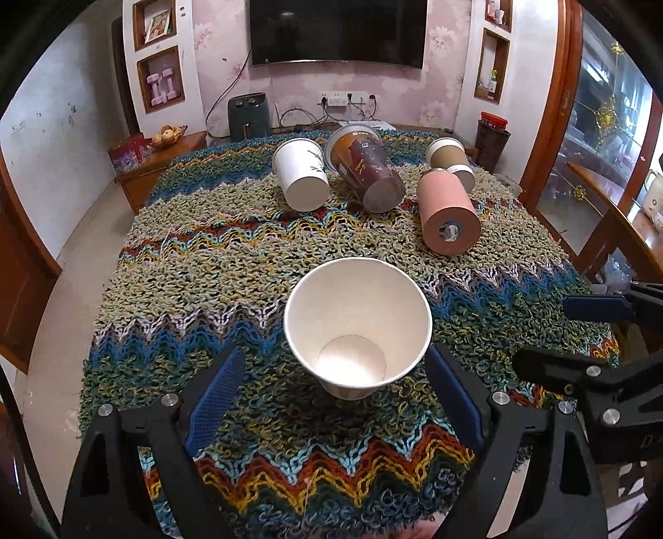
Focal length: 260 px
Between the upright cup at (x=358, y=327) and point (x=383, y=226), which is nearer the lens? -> The upright cup at (x=358, y=327).
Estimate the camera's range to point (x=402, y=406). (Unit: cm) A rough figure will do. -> ~17 centimetres.
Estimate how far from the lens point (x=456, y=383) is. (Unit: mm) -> ~79 millimetres.
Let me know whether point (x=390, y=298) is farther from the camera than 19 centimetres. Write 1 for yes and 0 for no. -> 0
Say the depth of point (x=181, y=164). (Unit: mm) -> ~440 millimetres.
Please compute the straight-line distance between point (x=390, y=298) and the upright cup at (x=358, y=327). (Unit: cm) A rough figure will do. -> ~5 centimetres.
